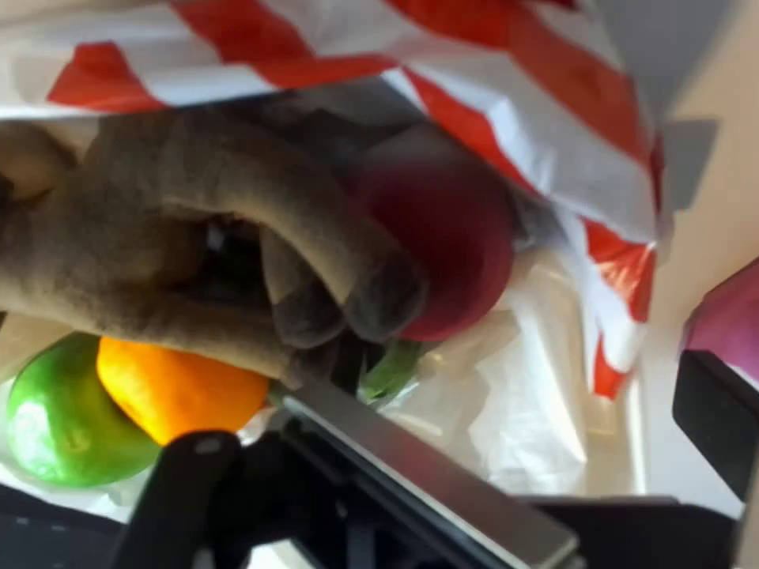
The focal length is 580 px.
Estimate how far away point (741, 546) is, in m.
0.08
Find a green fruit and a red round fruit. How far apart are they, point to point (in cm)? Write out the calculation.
Green fruit: at (67, 418), depth ≈ 26.4 cm
Red round fruit: at (459, 261), depth ≈ 19.9 cm
Difference in the image plane ≈ 18.6 cm
Depth difference = 26.4 − 19.9 = 6.5 cm
Distance = √(difference in the image plane² + depth difference²) = √(18.6² + 6.5²) = 19.7 cm
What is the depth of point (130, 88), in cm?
14.0
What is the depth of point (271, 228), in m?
0.19
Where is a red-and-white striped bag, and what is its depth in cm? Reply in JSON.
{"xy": [459, 63], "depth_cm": 14.5}
